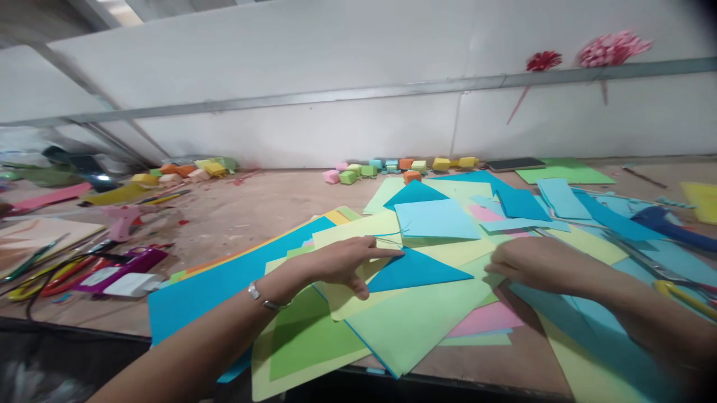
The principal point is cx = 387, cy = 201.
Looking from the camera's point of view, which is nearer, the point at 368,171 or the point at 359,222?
the point at 359,222

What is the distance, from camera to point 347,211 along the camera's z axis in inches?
17.34

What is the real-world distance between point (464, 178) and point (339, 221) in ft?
1.27

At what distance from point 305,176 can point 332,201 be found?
0.23 m

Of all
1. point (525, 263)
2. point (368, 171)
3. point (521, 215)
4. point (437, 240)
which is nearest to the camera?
point (525, 263)

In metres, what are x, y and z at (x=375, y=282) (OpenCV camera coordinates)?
(-0.019, 0.167, 0.277)

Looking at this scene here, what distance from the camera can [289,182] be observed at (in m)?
0.61

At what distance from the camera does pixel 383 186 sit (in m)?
0.52

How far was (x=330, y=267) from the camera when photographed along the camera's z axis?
0.739 feet

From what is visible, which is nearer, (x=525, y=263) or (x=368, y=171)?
(x=525, y=263)

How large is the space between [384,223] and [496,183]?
351mm

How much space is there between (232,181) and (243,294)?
2.239ft

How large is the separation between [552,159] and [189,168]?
1316mm

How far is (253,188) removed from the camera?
1.967 feet

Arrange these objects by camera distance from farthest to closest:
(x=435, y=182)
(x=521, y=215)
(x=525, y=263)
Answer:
(x=435, y=182)
(x=521, y=215)
(x=525, y=263)

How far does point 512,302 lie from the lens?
242 millimetres

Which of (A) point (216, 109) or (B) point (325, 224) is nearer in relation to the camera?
(B) point (325, 224)

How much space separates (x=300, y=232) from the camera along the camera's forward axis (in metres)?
0.39

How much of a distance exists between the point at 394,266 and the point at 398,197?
21.7 centimetres

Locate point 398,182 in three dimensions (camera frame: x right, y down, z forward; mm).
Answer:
(33, -78, 538)

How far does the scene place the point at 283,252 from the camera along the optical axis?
1.126ft

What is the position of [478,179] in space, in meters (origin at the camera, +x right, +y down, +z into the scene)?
(0.262, -0.085, 0.515)

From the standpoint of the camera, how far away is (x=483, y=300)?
0.803ft
